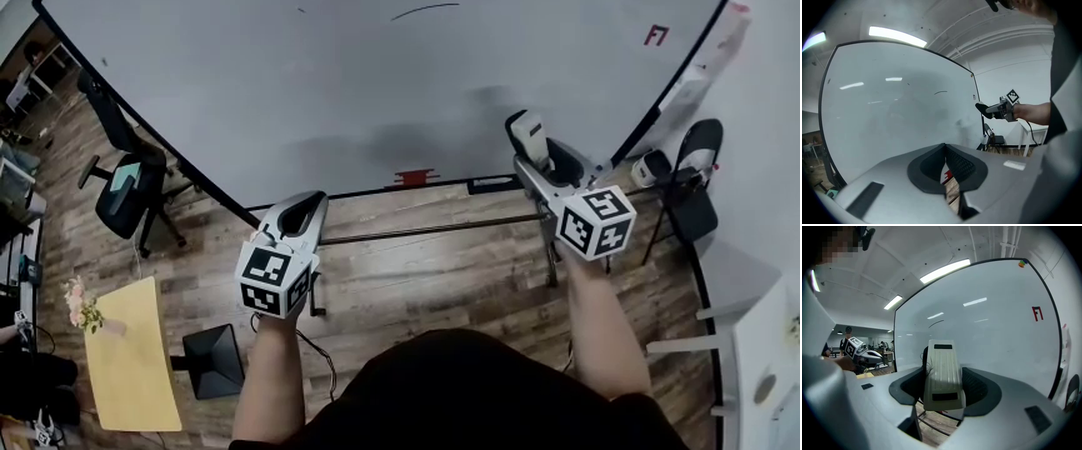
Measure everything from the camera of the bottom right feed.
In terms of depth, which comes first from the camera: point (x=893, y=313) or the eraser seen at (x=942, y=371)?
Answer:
The eraser seen at (x=942, y=371) is nearer.
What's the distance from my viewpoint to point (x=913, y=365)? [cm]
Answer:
About 43.2 centimetres from the camera.
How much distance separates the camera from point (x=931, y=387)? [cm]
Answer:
Roughly 7.7 centimetres from the viewpoint.
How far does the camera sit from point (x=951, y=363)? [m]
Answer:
Roughly 0.091 metres.
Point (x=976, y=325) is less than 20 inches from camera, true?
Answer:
Yes.
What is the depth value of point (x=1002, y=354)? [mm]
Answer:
It's about 179 millimetres away.
